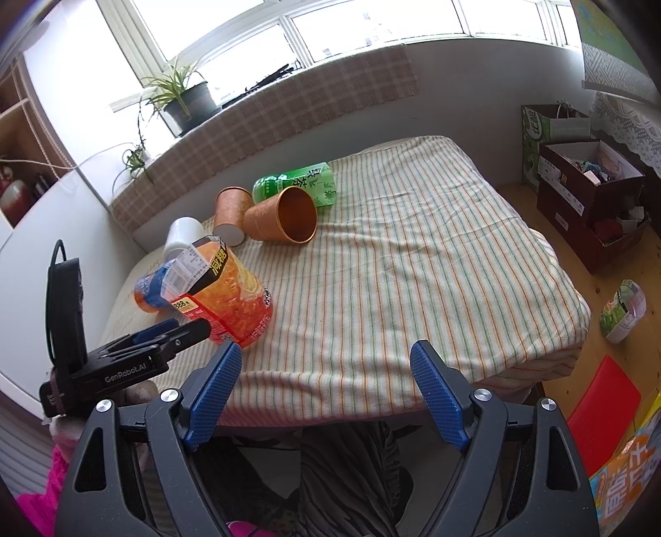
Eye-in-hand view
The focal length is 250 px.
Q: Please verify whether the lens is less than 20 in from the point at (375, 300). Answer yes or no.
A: Yes.
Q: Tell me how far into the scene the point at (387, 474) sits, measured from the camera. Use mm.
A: 282 mm.
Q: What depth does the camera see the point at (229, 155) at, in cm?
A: 52.1 cm.
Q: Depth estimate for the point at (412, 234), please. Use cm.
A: 25.5 cm.
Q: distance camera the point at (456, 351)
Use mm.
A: 163 mm.
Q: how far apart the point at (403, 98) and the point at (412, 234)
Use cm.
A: 38.4 cm.
